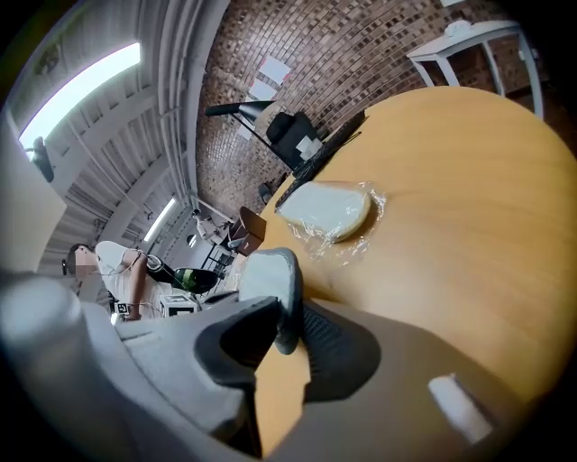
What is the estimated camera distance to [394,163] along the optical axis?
0.151m

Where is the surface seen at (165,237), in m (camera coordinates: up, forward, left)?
(-0.212, 3.670, 4.273)

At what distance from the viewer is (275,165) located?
2.027 metres

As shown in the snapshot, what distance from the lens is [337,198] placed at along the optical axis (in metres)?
0.186

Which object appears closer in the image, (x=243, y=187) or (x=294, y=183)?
(x=294, y=183)

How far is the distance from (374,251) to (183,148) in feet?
11.698

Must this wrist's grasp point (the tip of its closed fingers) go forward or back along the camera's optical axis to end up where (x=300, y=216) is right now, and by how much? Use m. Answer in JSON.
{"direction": "forward", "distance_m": 0.128}

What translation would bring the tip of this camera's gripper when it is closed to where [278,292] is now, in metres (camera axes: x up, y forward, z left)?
(0.002, 0.001, 0.003)

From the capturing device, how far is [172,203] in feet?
8.478

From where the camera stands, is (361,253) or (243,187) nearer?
(361,253)

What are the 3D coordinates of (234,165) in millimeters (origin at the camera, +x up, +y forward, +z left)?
(1243, 2307, 1048)

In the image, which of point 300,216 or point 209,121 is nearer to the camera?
point 300,216

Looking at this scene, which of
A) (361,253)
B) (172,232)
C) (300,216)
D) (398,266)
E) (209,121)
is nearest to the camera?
(398,266)

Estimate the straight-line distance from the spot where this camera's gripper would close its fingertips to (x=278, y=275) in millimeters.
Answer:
17

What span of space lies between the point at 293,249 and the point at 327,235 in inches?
4.09

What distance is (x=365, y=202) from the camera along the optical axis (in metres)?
0.143

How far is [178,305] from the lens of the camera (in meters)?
0.200

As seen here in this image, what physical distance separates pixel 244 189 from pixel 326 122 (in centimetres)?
220.6

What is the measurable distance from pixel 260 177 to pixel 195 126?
150.4 cm

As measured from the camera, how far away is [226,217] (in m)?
4.413

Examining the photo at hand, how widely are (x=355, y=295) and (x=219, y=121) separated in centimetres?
249.7

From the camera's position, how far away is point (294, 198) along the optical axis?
0.313 metres

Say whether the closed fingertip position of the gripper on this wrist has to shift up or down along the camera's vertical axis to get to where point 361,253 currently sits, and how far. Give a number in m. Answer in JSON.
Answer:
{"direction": "up", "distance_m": 0.030}

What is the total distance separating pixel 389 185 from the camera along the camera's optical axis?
0.142 meters

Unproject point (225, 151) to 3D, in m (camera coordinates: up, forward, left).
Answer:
(1.418, 2.058, 1.139)

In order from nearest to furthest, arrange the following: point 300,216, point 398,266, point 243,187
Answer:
point 398,266
point 300,216
point 243,187
